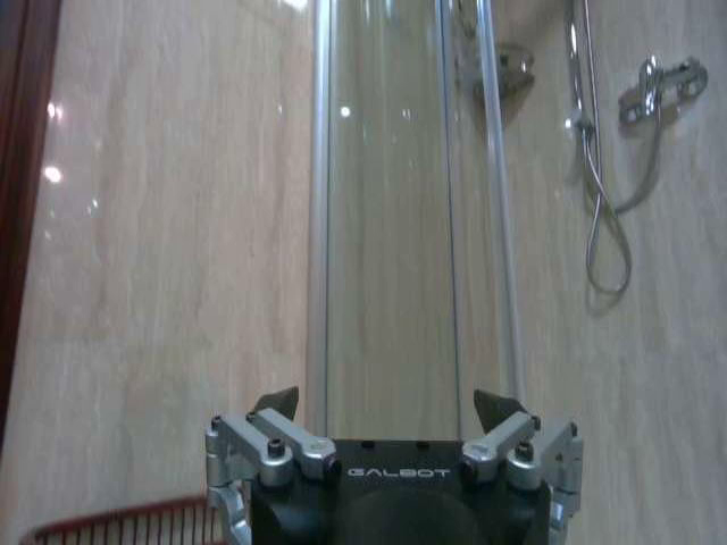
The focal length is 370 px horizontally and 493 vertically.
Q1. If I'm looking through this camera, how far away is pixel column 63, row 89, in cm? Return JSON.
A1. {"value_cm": 59.0}

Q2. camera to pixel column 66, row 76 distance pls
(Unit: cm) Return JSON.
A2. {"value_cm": 59.6}

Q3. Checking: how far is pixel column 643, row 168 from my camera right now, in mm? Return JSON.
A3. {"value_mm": 1090}

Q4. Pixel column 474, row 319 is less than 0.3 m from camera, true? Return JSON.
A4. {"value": false}

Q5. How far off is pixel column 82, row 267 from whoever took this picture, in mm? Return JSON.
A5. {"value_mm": 576}

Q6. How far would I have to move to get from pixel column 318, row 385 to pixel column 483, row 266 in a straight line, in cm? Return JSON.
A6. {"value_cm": 39.6}

